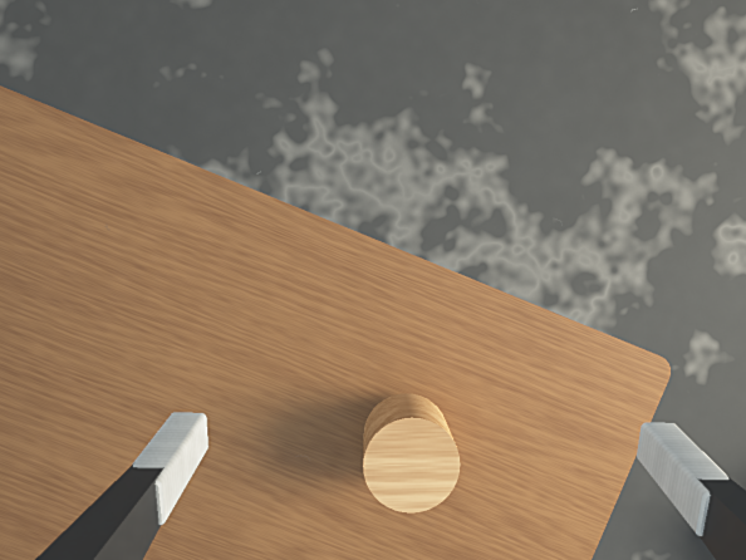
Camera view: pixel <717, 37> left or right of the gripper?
Right

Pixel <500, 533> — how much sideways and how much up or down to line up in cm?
4.6 centimeters right, 11.5 centimeters down

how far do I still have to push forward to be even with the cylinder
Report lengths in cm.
7.6 centimeters

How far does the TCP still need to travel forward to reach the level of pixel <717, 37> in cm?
14.7 centimeters

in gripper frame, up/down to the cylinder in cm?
5.7 centimeters down

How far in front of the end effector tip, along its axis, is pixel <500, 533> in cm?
9.9 centimeters

